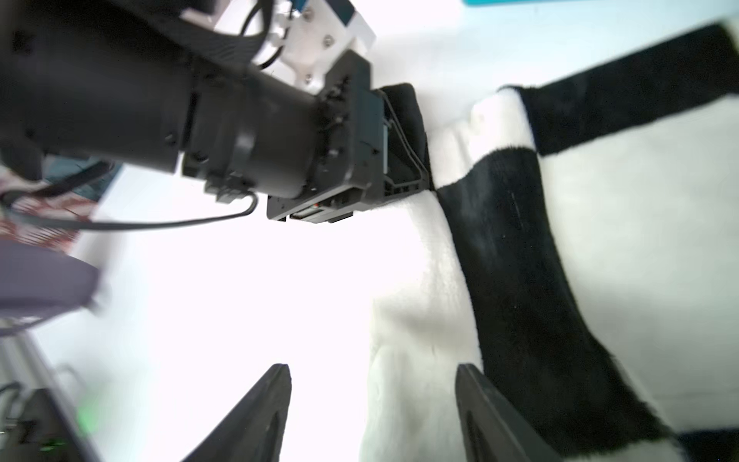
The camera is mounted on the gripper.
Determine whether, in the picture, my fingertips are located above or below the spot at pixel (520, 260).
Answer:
below
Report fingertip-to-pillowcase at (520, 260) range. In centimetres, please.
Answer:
11.4
